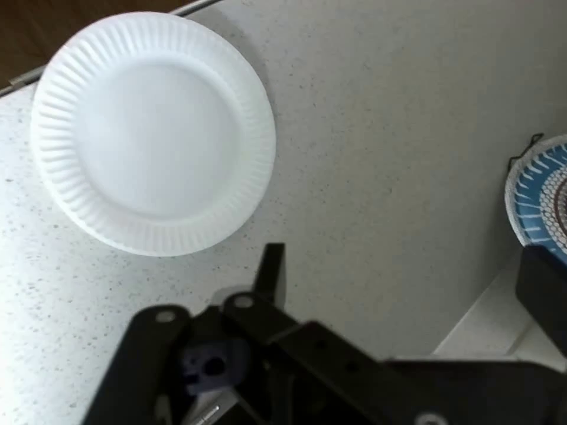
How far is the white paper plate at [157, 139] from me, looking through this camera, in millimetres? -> Depth: 429 mm.
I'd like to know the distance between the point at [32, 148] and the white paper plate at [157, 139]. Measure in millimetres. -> About 102 mm, straight-line.
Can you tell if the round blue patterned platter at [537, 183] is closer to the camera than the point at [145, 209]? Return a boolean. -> false
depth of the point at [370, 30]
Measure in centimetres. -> About 55.1 cm.
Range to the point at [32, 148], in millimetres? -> It's roughly 376 mm from the lens.
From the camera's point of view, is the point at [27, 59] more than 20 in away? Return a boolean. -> true
